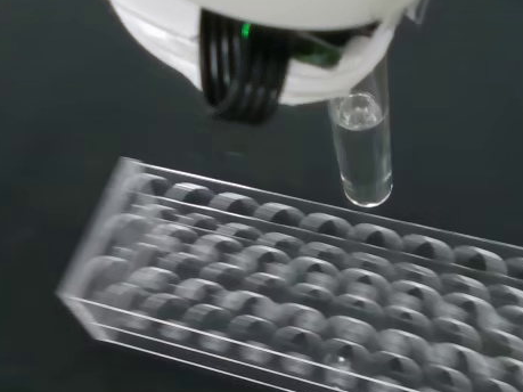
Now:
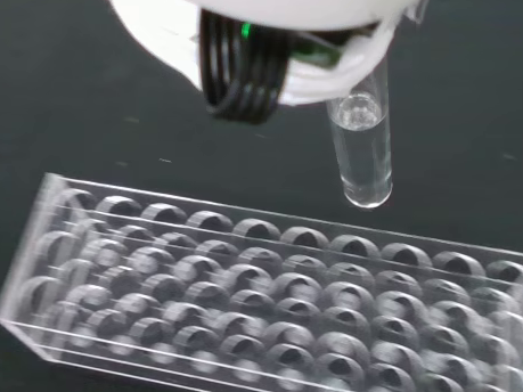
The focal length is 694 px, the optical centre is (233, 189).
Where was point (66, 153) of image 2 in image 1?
[135, 140]
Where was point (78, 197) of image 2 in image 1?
[148, 183]
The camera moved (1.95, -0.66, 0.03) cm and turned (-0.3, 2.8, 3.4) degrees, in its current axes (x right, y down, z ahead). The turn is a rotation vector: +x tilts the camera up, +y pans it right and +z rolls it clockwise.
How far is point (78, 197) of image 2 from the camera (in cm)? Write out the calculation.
Match in image 1: (148, 183)
Lens distortion: small
With the camera's turn undone = (148, 183) rotated by (0.3, -2.8, -3.4) degrees = (113, 185)
Parallax in x = 113 − 78 = 35 px
Pixels from centre = 113 − 233 = -120 px
Depth = (focal length × move right − pixels from centre × move ahead) ÷ parallax = (694 × 1.95 − (-120) × 0.03) ÷ 35 = (1353.3 − (-3.6)) ÷ 35 = 1356.9 ÷ 35 = 38.8 cm
